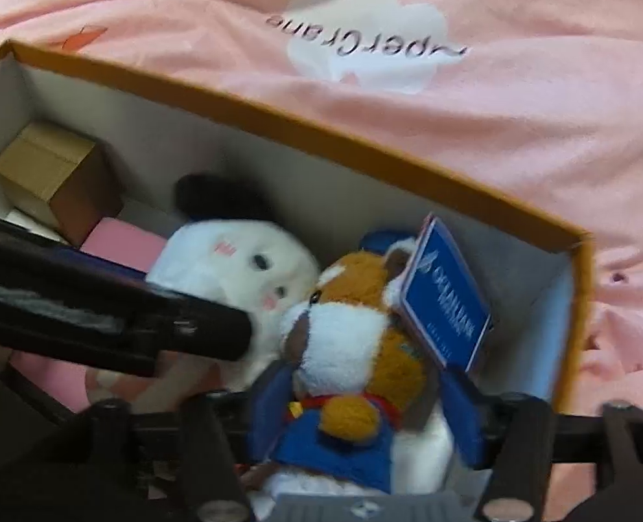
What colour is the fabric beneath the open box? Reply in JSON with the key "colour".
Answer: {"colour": "pink"}
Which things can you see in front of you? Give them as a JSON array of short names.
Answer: ["open box", "brown and white plush toy", "white plush toy with black ears", "tag", "small cardboard box", "printed fabric", "gripper"]
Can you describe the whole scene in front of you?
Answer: An open box with an orange-brown rim sits on pink printed fabric. Inside it are a brown and white plush toy in a blue outfit with a blue tag, a white plush toy with a dark ear, and a small brown box. The black and blue parts of my gripper reach in from the left and the bottom, close to the toys.
If I'm looking through this camera, how far away is the gold-brown small box at (51, 165)?
Answer: 22.5 cm
How much distance separates the camera from the point at (516, 160)?
Answer: 27.1 cm
What is the distance between the camera and the orange-rimmed cardboard box at (310, 133)?
Answer: 16.4 cm
